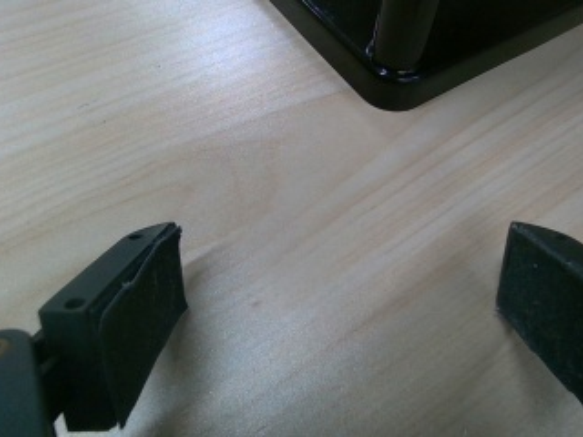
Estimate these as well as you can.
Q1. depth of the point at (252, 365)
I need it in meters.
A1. Depth: 0.096 m.

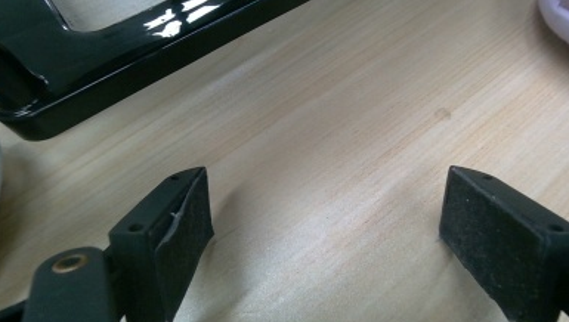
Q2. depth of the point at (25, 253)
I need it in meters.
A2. Depth: 0.107 m.

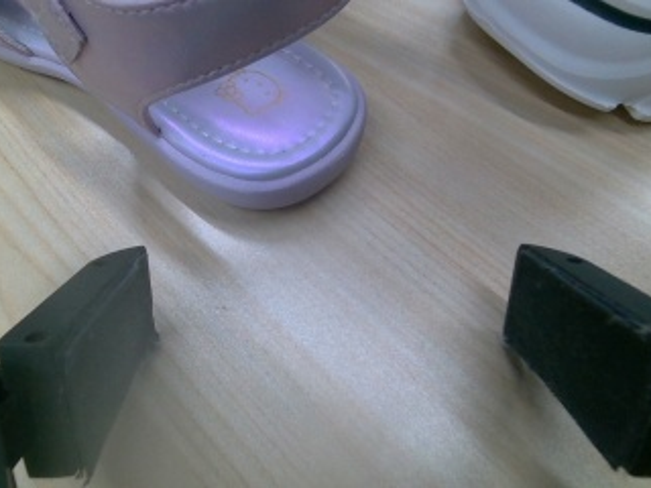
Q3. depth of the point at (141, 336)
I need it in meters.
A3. Depth: 0.085 m.

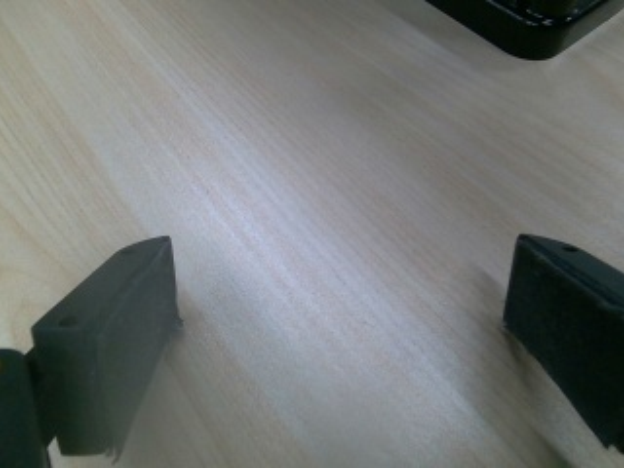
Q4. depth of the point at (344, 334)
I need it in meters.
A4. Depth: 0.101 m.

